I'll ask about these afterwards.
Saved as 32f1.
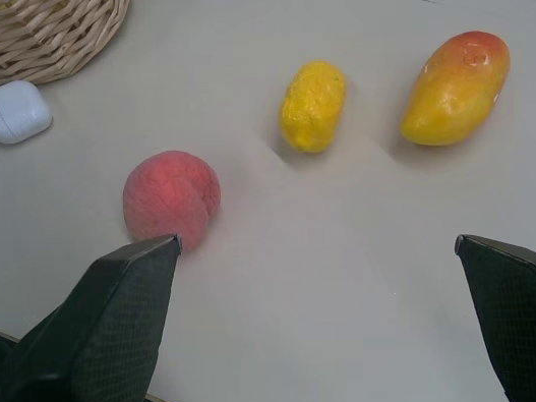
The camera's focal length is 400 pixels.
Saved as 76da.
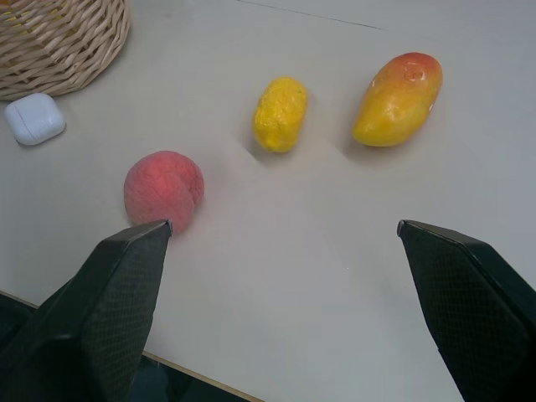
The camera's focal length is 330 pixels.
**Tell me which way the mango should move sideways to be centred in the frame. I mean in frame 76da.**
Left.

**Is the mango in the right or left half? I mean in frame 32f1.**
Right.

